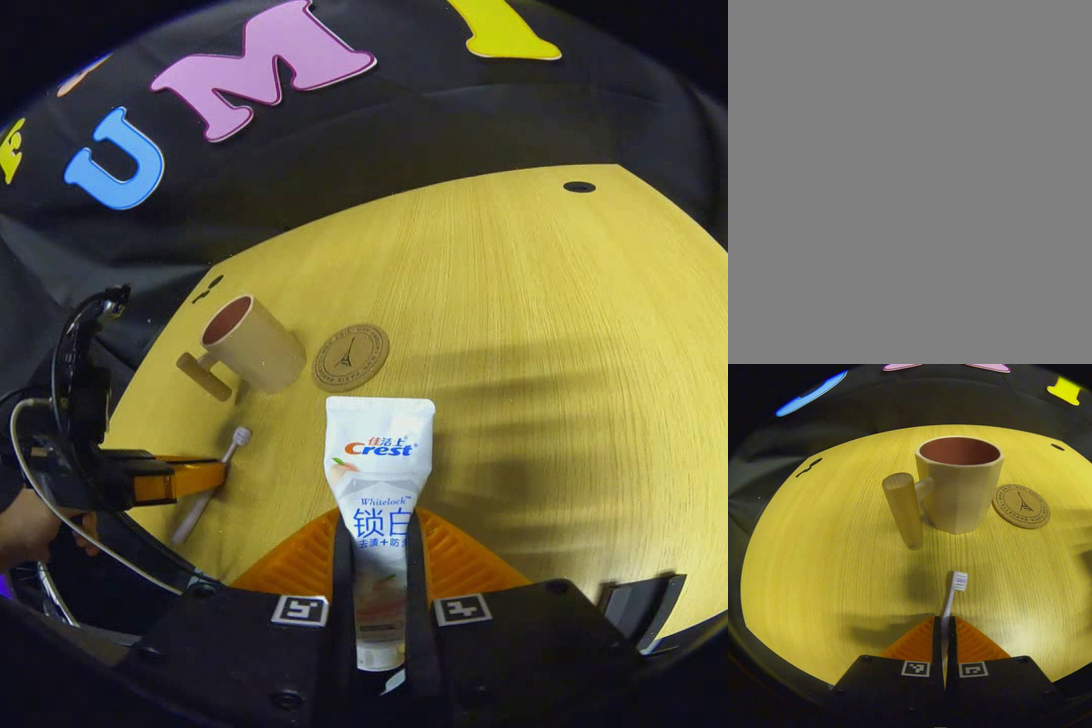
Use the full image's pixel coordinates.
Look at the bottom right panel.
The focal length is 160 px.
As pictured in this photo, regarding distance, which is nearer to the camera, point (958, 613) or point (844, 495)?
point (958, 613)

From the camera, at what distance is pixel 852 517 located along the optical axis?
232mm

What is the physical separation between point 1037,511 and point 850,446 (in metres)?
0.553

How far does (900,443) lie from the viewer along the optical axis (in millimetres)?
337

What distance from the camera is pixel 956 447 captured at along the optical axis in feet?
0.454

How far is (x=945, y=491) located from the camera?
0.419 feet

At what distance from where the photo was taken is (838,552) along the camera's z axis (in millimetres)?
207

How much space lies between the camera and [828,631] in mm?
159

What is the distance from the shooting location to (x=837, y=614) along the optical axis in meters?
0.167

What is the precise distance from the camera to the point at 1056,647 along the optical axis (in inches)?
3.38

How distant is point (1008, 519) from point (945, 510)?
0.299 feet

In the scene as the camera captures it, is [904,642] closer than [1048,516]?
Yes

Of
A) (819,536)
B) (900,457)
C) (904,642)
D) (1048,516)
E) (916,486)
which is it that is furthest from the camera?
(900,457)

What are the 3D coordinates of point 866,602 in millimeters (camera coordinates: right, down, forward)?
(-52, 70, 167)

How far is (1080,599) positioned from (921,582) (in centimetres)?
19.9

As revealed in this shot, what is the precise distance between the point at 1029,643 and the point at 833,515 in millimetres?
332

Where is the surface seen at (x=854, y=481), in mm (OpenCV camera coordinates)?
(-116, -141, 283)
